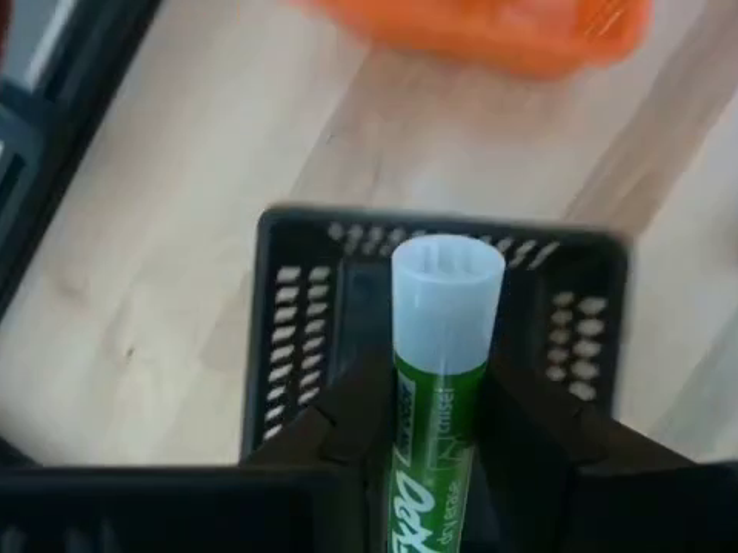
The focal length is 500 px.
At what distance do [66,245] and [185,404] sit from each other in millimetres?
93

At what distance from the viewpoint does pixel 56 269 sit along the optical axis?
0.24 meters

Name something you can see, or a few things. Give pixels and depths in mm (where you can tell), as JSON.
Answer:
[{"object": "green marker", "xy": [437, 369], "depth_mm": 82}, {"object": "black mesh basket", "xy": [299, 292]}]

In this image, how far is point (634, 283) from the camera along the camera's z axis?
0.19 meters

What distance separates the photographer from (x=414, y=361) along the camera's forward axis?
83 mm

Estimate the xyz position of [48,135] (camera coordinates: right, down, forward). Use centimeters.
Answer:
(-13.3, -5.8, 21.1)

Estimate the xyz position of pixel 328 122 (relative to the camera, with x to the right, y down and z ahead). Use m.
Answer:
(-0.017, -0.065, 0.210)

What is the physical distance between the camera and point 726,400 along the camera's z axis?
0.18 m

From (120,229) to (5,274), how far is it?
0.06 metres

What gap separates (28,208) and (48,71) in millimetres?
59

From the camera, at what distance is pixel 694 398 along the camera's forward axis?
0.600ft

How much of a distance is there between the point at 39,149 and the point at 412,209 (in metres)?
0.16

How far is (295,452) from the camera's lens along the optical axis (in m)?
0.06

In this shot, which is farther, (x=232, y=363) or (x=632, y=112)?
(x=232, y=363)

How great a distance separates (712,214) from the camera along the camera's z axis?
0.18 metres

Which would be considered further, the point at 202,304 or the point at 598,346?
the point at 202,304

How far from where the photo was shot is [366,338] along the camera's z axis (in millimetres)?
206

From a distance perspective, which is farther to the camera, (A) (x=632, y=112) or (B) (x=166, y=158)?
(B) (x=166, y=158)
